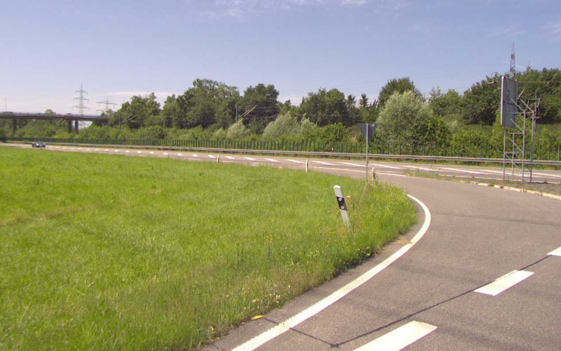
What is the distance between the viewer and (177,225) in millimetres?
10568

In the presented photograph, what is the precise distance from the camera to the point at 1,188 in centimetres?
1607

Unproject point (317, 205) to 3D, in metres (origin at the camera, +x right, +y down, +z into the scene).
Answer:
(1.15, 0.92, 14.17)

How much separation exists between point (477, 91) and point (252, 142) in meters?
37.9

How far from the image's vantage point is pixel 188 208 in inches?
520

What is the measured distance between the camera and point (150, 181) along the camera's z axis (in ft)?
70.1

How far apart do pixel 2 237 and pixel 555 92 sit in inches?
2920

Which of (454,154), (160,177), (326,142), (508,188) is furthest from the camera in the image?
(326,142)

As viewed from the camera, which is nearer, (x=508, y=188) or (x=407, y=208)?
(x=407, y=208)

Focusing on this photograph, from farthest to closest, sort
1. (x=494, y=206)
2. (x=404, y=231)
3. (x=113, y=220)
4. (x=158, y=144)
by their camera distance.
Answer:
(x=158, y=144), (x=494, y=206), (x=113, y=220), (x=404, y=231)

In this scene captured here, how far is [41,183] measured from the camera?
19.2 metres

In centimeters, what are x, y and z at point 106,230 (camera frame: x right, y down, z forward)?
(-387, 118, 964)

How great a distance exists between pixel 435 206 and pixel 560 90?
6577 centimetres

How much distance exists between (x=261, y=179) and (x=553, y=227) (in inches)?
666

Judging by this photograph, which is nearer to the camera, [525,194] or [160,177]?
[525,194]

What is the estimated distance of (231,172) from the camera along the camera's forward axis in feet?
104

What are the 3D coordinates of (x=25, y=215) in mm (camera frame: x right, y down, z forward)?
(-6361, 950, 10670)

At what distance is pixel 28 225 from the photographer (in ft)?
33.2

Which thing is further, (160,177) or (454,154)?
(454,154)

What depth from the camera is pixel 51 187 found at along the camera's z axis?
17.5 m

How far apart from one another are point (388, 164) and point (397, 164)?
0.78 metres

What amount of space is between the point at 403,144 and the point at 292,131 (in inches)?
738

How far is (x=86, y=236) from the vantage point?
29.6ft
